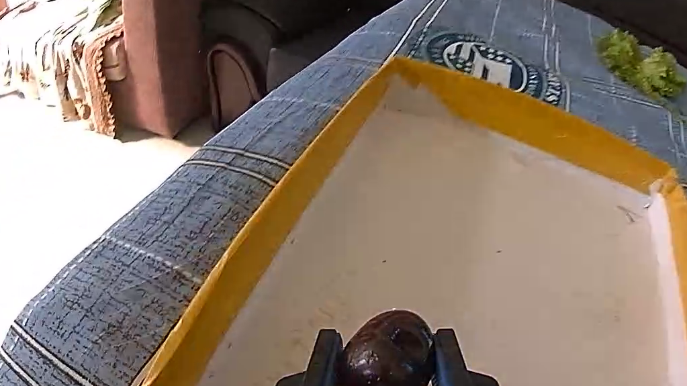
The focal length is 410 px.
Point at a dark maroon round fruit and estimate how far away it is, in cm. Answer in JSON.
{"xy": [387, 364], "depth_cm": 9.8}
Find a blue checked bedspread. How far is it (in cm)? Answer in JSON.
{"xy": [140, 292], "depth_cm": 15.8}
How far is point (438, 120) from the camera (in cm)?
28.7
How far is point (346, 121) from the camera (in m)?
0.227
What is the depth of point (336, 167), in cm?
23.1
